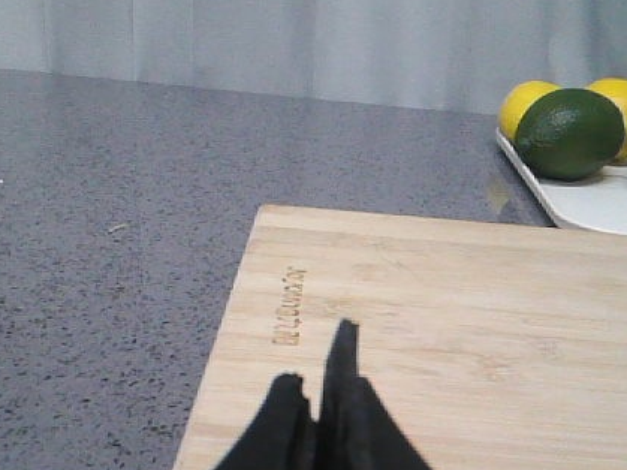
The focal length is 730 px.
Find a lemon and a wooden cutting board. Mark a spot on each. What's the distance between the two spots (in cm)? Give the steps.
Lemon: at (505, 118), depth: about 60.9 cm
Wooden cutting board: at (602, 388), depth: about 26.5 cm
Offset across the image: about 17.0 cm
Depth offset = 60.9 - 26.5 = 34.4 cm
Total distance = sqrt(offset across the image^2 + depth offset^2) = sqrt(17.0^2 + 34.4^2) = 38.4 cm
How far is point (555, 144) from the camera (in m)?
0.523
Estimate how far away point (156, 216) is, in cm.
42.8
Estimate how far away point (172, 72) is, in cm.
76.4
